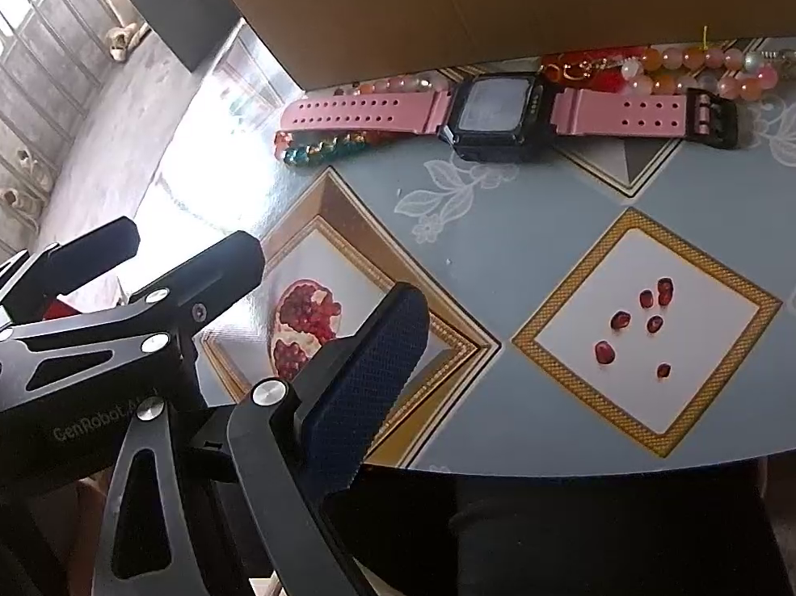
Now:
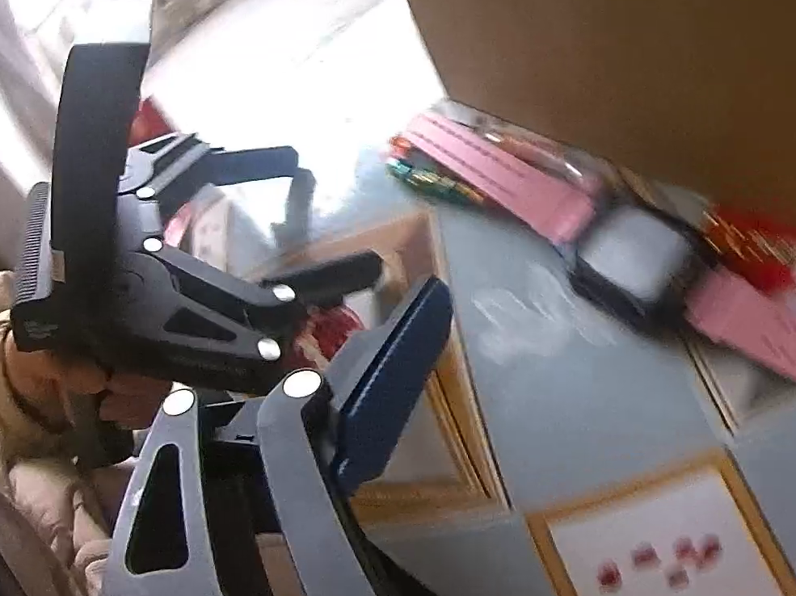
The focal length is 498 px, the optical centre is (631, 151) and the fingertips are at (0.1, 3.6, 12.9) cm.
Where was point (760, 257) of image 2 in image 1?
[592, 74]
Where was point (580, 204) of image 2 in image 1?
[441, 99]
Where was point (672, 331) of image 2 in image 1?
[549, 149]
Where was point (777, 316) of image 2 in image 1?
[624, 102]
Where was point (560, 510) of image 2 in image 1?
[537, 323]
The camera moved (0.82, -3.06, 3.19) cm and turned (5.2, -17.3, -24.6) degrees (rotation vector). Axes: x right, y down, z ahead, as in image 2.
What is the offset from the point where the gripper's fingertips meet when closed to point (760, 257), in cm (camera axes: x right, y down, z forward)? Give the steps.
In image 1: (592, 74)
Lens distortion: small
Corrected for the turn = (592, 74) rotated by (-5.2, 17.3, 24.6) degrees = (767, 140)
Disparity in y = 140 - 257 = -117 px
Pixels from centre = 140 - 151 = -11 px
Depth = (focal length × move down - pixels from centre × move ahead) / disparity = (498 × (-3.06) - (-11) × 3.19) / (-117) = (-1523.88 - (-35.09)) / (-117) = -1488.79 / (-117) = 12.7 cm
Right of the camera ≈ 3.4 cm
Down from the camera ≈ 2.8 cm
Offset = (right, down, depth) - fingertips = (3.4, 2.8, 12.7) - (0.1, 3.6, 12.9) = (3.3, -0.8, -0.2) cm
Between the fingers? maybe
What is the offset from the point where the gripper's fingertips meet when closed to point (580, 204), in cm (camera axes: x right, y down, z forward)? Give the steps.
In image 1: (441, 99)
Lens distortion: too large to triangulate
Estimated depth ≈ 13.7 cm
Right of the camera = (x - centre x) × depth / focal length = (580 - 631) × 13.7 / 498 = -1.4 cm
Down from the camera = (y - centre y) × depth / focal length = (204 - 151) × 13.7 / 498 = 1.5 cm
Offset = (right, down, depth) - fingertips = (-1.4, 1.5, 13.7) - (0.1, 3.6, 12.9) = (-1.5, -2.1, 0.8) cm
Between the fingers? no
